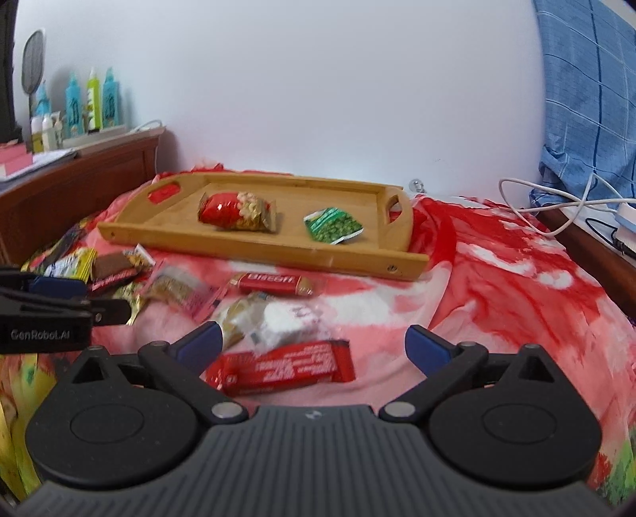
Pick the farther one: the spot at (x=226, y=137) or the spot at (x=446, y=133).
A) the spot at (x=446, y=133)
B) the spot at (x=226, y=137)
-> B
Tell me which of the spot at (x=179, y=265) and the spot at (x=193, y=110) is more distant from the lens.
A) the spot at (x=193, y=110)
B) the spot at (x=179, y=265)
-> A
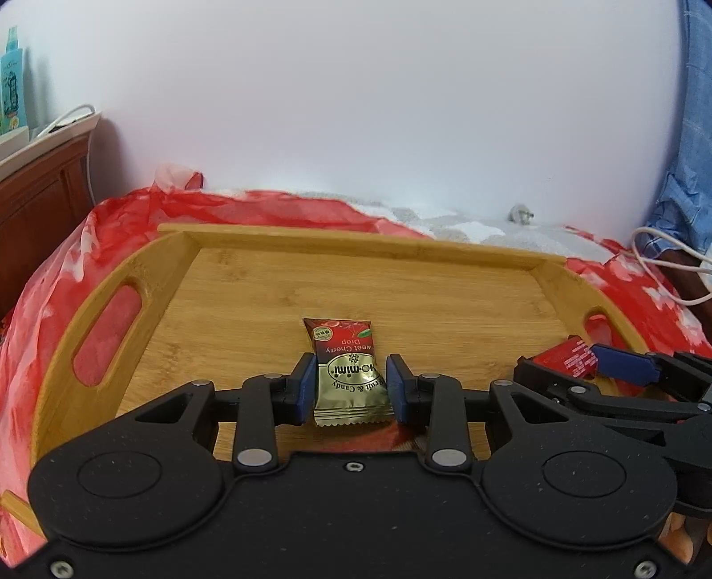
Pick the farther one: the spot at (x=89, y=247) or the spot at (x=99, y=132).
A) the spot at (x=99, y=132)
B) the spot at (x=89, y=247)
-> A
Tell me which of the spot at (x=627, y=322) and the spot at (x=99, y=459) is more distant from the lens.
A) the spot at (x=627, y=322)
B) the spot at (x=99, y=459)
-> A
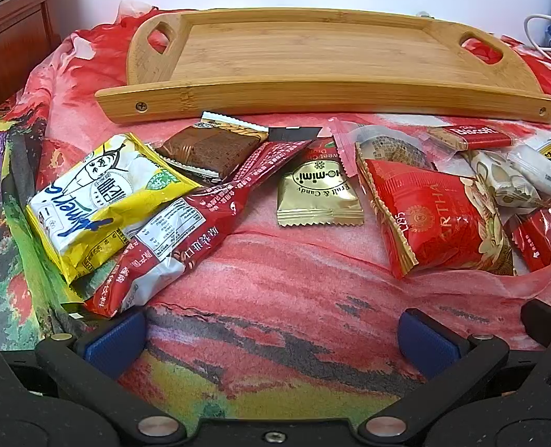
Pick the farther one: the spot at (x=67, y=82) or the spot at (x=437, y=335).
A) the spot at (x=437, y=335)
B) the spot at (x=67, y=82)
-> B
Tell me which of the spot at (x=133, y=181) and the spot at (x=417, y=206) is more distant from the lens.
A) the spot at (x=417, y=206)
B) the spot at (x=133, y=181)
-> B
